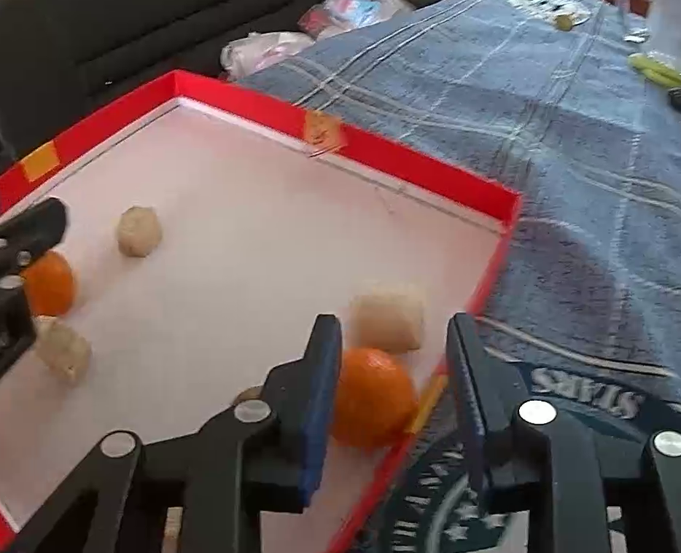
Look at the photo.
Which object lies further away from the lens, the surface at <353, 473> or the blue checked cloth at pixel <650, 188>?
the blue checked cloth at pixel <650, 188>
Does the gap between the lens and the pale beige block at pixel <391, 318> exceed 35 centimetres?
no
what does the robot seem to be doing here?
picking up or placing items in a shallow box
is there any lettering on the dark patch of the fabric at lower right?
Yes, there's lettering on it, including the word STARS.
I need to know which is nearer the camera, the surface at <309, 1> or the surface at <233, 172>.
the surface at <233, 172>
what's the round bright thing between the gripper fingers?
an orange
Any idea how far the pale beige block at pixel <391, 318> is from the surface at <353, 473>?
6.1 centimetres
